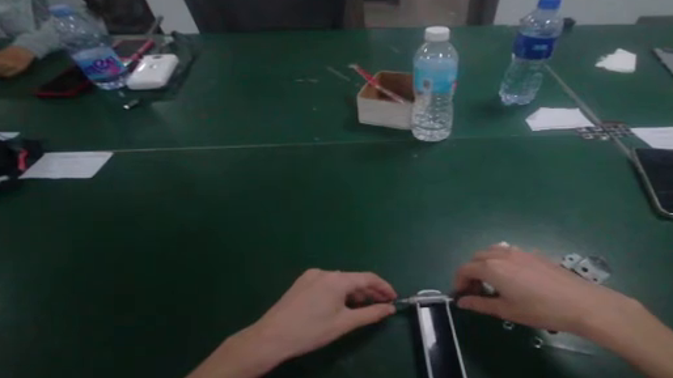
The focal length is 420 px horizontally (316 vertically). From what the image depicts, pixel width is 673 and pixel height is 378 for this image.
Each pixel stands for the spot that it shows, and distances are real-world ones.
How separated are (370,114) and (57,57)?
846mm

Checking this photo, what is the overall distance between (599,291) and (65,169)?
712mm

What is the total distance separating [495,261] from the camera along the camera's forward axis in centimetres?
34.0

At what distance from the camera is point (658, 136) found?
599 millimetres

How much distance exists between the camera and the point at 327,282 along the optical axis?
360mm

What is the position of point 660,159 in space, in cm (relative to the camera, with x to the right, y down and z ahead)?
(46.9, -5.6, 54.9)

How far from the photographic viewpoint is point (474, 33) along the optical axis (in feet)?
2.931

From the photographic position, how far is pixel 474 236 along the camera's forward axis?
522mm

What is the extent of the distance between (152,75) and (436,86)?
62.3 cm

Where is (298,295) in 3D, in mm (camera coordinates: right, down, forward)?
(-28, 115, 354)

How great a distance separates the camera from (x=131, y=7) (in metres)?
1.463

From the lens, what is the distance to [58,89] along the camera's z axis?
0.915 meters

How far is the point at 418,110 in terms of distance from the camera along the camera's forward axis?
0.626m

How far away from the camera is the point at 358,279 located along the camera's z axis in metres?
0.374

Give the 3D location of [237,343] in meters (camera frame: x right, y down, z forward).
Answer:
(-0.071, 0.153, 0.333)
